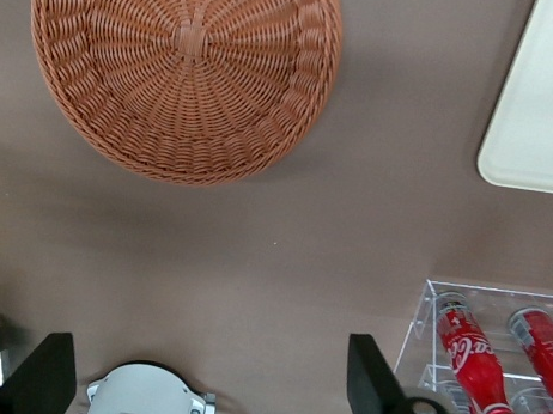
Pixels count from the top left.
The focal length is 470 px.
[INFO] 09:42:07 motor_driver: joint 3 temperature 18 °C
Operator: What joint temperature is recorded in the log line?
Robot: The recorded temperature of joint 3 is 18 °C.
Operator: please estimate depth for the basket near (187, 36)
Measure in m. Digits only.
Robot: 0.466
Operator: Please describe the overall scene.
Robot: The image shows a plain greyish-brown surface viewed from above, with a round wicker basket at the top and part of a pale tray-like object at the upper right. A clear container holding red bottles is at the lower right. Dark gripper fingers and a rounded white object appear along the bottom edge.
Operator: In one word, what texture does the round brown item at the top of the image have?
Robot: Woven
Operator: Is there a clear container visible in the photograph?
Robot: Yes, there is.
